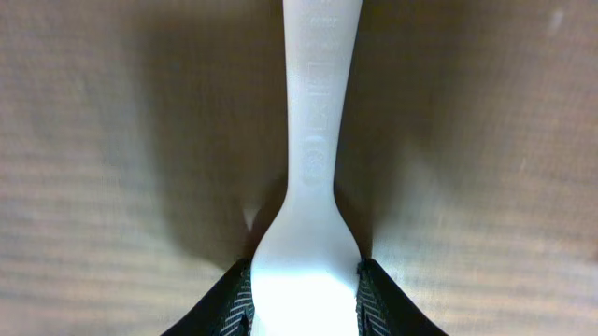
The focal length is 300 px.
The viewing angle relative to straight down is 23°.
